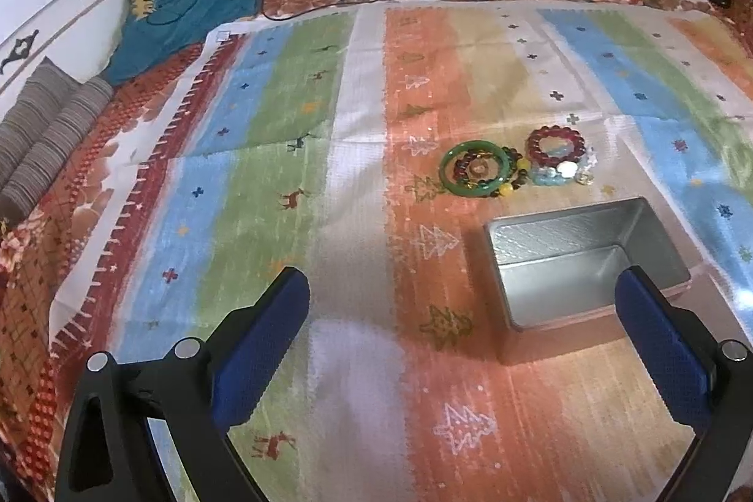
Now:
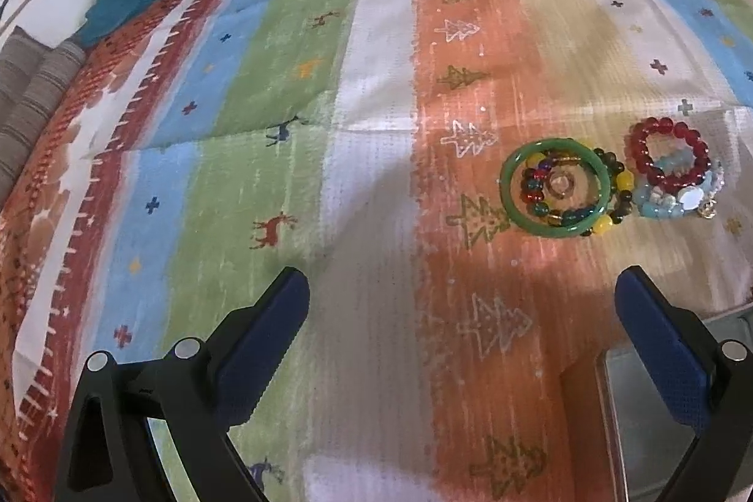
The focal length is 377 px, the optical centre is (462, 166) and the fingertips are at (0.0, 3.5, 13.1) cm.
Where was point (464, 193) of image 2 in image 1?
[416, 174]
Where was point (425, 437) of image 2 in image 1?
[389, 302]
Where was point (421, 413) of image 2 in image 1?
[387, 287]
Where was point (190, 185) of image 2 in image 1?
[229, 177]
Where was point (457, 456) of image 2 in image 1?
[411, 317]
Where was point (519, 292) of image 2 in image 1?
[450, 225]
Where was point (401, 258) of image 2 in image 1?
[376, 208]
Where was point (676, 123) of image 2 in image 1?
[562, 128]
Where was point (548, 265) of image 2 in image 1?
[469, 211]
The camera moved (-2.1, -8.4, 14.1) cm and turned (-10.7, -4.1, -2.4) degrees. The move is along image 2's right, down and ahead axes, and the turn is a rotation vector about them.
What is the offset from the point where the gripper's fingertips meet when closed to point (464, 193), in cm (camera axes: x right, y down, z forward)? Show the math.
In image 1: (416, 174)
Lens distortion: small
Without the rotation = (416, 174) rotated by (10.7, 4.1, 2.4) degrees = (444, 102)
Parallax in y = 102 - 193 = -91 px
Pixels from centre = 102 - 166 = -64 px
Depth = (focal length * move down - pixels from centre * move ahead) / parallax = (377 * (-8.4) - (-64) * 14.1) / (-91) = (-3166.8 - (-902.4)) / (-91) = -2264.4 / (-91) = 24.9 cm
Right of the camera = (x - centre x) * depth / focal length = (464 - 462) * 24.9 / 377 = 0.1 cm
Down from the camera = (y - centre y) * depth / focal length = (193 - 166) * 24.9 / 377 = 1.8 cm
From the fingertips = (right, down, depth) - fingertips = (0.1, 1.8, 24.9) - (0.0, 3.5, 13.1) = (0.1, -1.7, 11.8) cm
Would the fingertips close on that exact spot? no
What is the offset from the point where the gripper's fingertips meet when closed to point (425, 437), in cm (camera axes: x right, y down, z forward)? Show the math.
In image 1: (389, 302)
Lens distortion: too large to triangulate
Depth ≈ 15.5 cm
Right of the camera ≈ -1.9 cm
Down from the camera ≈ 13.8 cm
From the fingertips = (right, down, depth) - fingertips = (-1.9, 13.8, 15.5) - (0.0, 3.5, 13.1) = (-1.9, 10.3, 2.4) cm
Would the fingertips close on that exact spot? no
